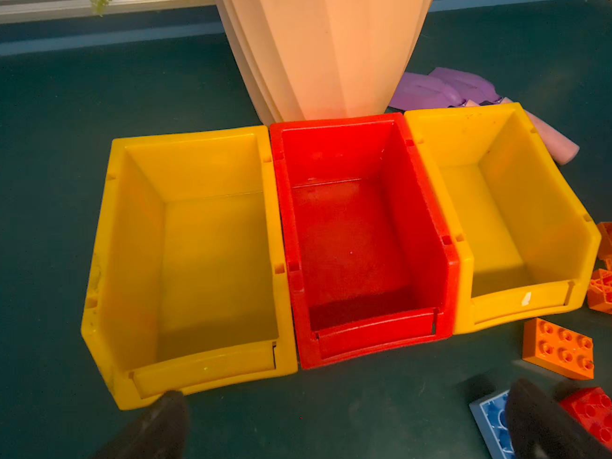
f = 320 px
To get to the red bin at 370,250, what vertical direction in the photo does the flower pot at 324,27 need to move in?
down
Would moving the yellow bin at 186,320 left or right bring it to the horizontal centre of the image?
right
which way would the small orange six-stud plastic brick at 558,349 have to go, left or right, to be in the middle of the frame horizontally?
left
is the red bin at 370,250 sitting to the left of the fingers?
nope
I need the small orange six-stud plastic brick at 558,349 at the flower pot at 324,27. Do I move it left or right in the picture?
left
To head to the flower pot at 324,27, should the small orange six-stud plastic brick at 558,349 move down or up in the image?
up
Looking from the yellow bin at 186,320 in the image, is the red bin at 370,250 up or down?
up
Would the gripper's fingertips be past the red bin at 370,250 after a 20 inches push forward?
yep
